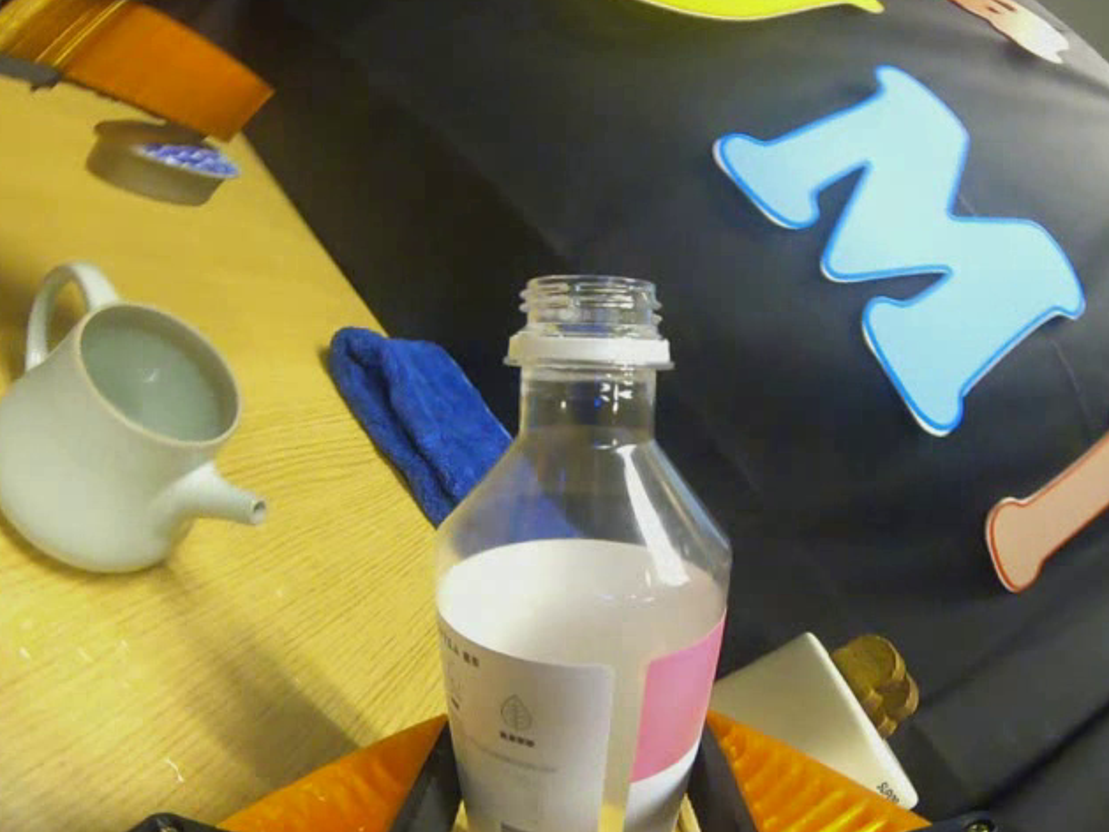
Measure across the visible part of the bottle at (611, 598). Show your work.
True size ~ 5.0 cm
Edges: (438, 598), (725, 598)
Size in the image = 725 - 438 = 287 px
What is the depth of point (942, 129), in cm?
36.8
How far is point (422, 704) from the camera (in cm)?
24.4
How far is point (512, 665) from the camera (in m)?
0.085
